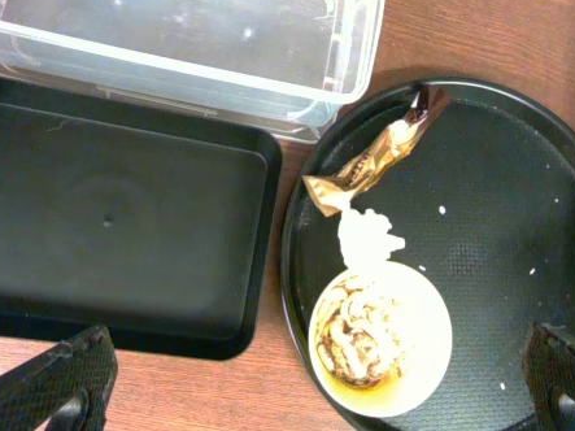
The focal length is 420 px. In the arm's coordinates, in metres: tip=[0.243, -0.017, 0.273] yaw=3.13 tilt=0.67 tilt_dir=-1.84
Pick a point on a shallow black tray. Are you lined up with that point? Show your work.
Shallow black tray: at (101, 223)
Where the gripper would land if it went straight down: (257, 295)
Error right in the image ≈ -0.132 m
Error up in the image ≈ 0.056 m
Image right, in the arm's axes = (cos(yaw), sin(yaw)) = (cos(3.13), sin(3.13)) = (-1.000, 0.012)
Image up, in the arm's axes = (-sin(yaw), cos(yaw)) = (-0.012, -1.000)
Move = error right × image right + error up × image up = -0.132 × (-1.000, 0.012) + 0.056 × (-0.012, -1.000) = (0.131, -0.058) m
Target = tip + move = (0.243, -0.017) + (0.131, -0.058) = (0.374, -0.075) m
Length of the move = √(0.131² + (-0.058)²) = 0.143 m
Lined up (within 0.02 m)? 0.143 ≥ 0.02, so no
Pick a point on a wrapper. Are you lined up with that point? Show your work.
Wrapper: at (375, 159)
Where the gripper would land if it went straight down: (257, 295)
Error right in the image ≈ 0.102 m
Error up in the image ≈ 0.124 m
Image right, in the arm's axes = (cos(yaw), sin(yaw)) = (cos(3.13), sin(3.13)) = (-1.000, 0.012)
Image up, in the arm's axes = (-sin(yaw), cos(yaw)) = (-0.012, -1.000)
Move = error right × image right + error up × image up = 0.102 × (-1.000, 0.012) + 0.124 × (-0.012, -1.000) = (-0.103, -0.123) m
Target = tip + move = (0.243, -0.017) + (-0.103, -0.123) = (0.140, -0.140) m
Length of the move = √((-0.103)² + (-0.123)²) = 0.160 m
Lined up (within 0.02 m)? 0.160 ≥ 0.02, so no
